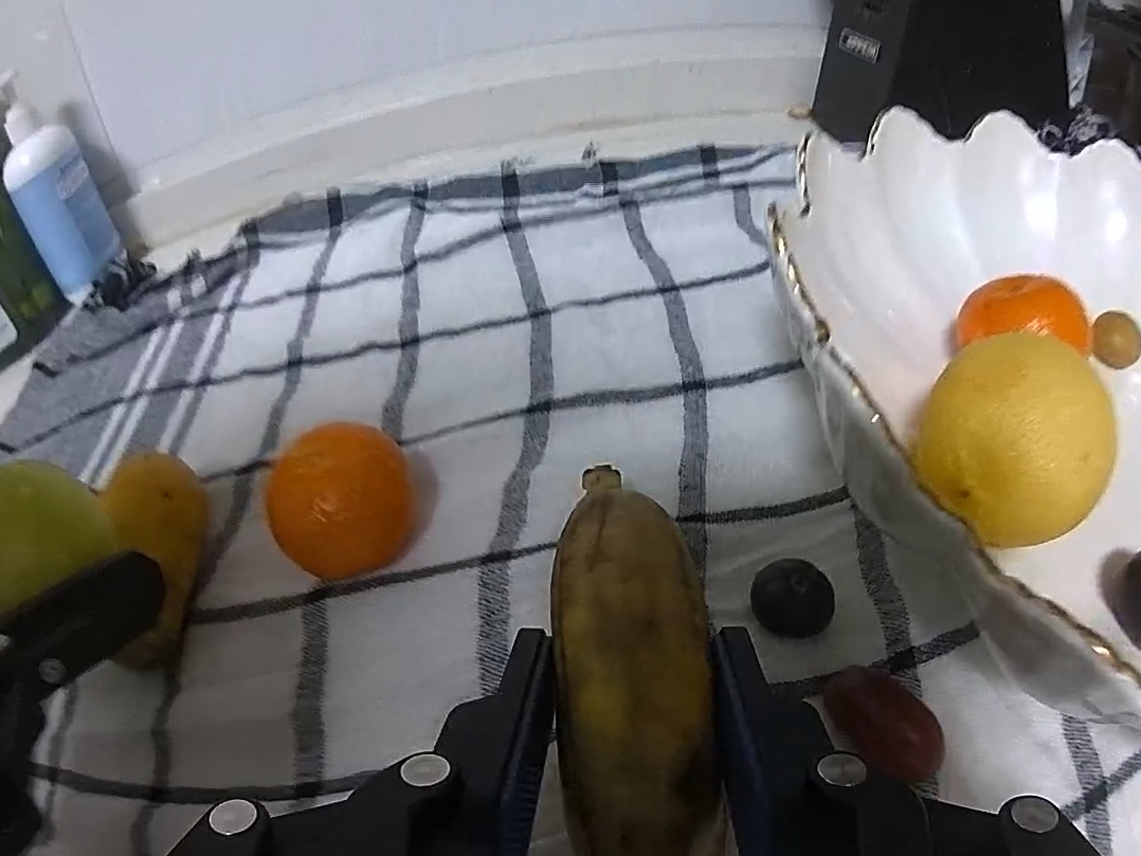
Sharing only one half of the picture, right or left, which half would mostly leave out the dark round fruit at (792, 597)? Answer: Left
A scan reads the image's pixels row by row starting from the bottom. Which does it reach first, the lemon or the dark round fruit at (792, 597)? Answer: The dark round fruit
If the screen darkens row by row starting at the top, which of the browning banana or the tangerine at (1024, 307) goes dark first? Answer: The tangerine
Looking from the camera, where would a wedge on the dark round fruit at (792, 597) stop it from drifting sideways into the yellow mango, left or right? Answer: Left
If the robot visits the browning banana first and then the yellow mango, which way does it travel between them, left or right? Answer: Left
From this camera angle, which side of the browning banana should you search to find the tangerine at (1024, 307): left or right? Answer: Right
